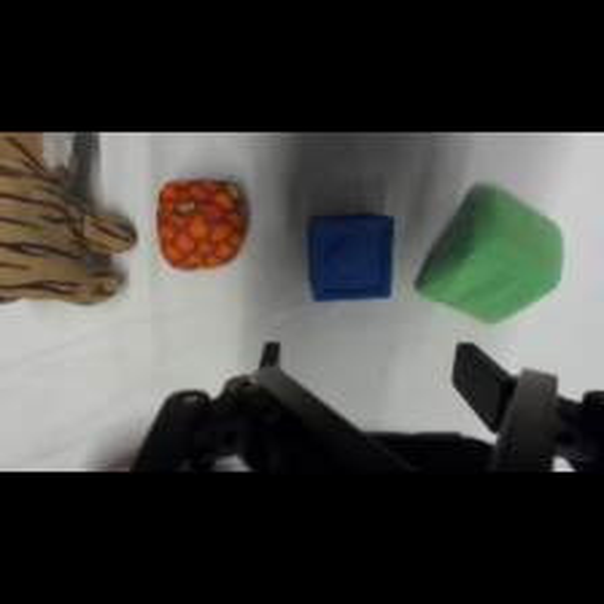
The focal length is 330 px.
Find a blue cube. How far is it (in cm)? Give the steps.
Position in the image: (351, 257)
Endpoints: (311, 258), (392, 258)
Size in the image = 392 - 311 = 81 px
Real size: about 5.6 cm
Distance from the camera = focal length * real size / size in the image = 330 * 5.6 / 81 = 22.8 cm
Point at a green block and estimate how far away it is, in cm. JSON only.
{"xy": [500, 257], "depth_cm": 23.2}
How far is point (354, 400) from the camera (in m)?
0.31
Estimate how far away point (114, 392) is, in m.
0.30
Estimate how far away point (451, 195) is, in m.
0.26
